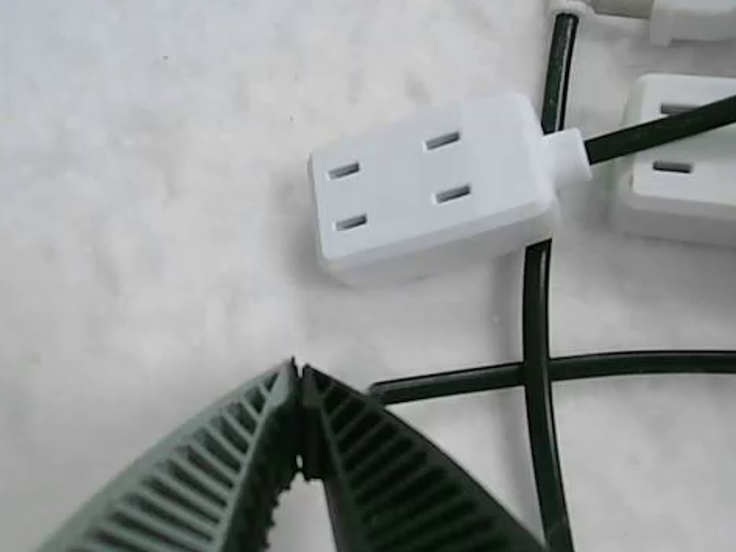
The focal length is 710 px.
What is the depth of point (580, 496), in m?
0.130
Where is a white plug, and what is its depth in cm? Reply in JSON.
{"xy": [449, 189], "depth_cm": 13.3}
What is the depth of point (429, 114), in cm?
13.9
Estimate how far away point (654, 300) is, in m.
0.135
